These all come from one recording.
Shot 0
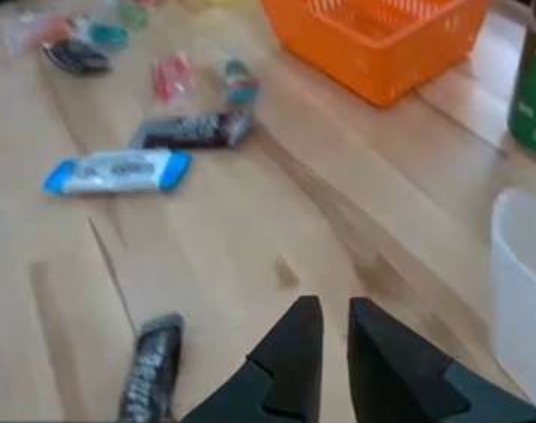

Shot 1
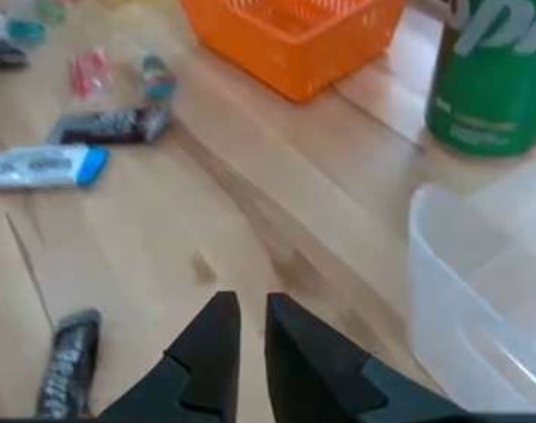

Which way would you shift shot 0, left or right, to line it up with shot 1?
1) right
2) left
2
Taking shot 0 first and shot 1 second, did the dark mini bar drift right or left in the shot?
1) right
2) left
2
